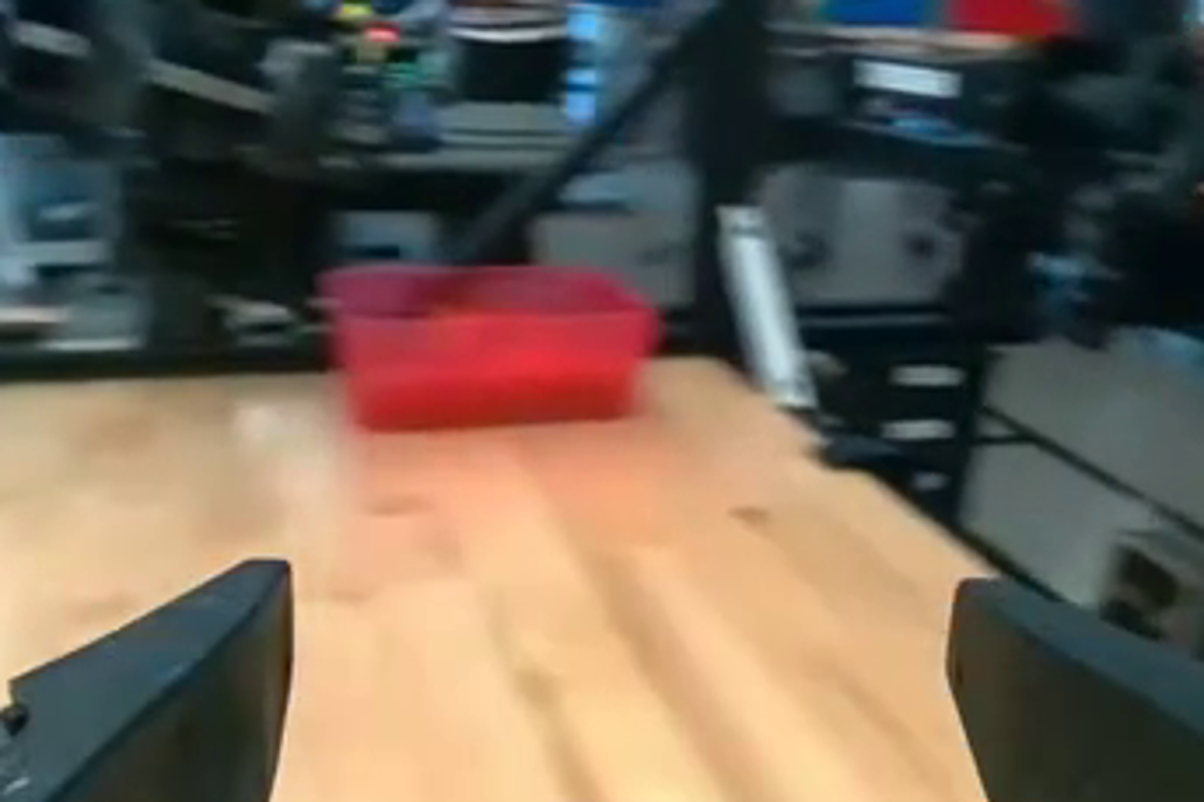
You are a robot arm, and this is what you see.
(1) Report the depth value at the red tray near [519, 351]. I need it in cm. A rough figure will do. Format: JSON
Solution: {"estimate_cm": 66}
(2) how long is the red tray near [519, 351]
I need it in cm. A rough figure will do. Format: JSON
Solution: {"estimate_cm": 19}
